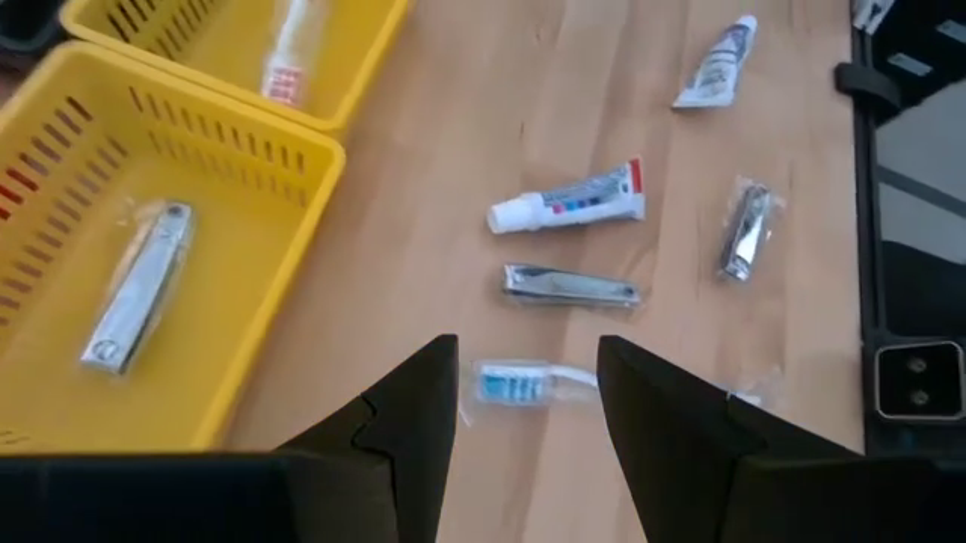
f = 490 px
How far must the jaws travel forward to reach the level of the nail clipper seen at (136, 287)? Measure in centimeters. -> 9.3
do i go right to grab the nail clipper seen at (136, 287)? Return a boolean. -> false
